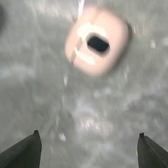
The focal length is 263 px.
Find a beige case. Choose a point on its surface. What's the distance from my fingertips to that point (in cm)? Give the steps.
Where the fingertips would meet: pixel (88, 141), depth: about 14.9 cm
Beige case: pixel (96, 49), depth: about 20.9 cm
Ahead = object depth - fingertip depth = 20.9 - 14.9 = 6.0 cm
Right of the fingertips: about 0.4 cm
Down from the fingertips: about -6.5 cm
Total distance = sqrt(ahead^2 + right^2 + down^2) = sqrt(6.0^2 + 0.4^2 + (-6.5)^2) = 8.9 cm
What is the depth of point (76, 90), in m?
0.245
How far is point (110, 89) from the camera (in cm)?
23.6
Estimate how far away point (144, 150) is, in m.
0.126
